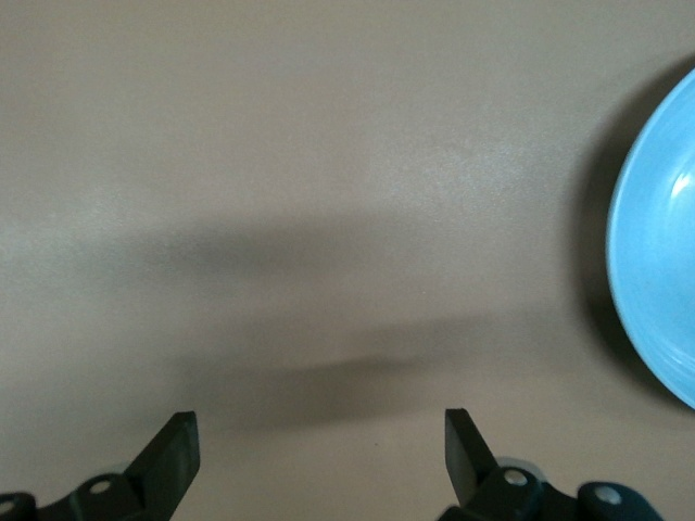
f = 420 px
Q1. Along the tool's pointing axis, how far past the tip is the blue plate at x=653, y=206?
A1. 0.048 m

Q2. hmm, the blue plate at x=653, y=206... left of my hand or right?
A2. Right

